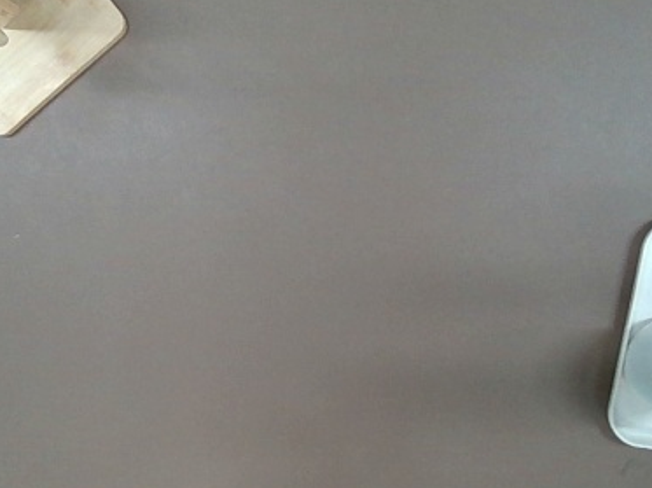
The z-distance from the camera to point (296, 375) is 64 centimetres.
Point (334, 254) appears at a camera distance of 64 centimetres.
The camera is separated from point (506, 355) by 65 centimetres.
Measured in 3D, the distance from point (448, 452) to point (320, 387) is 14 centimetres.
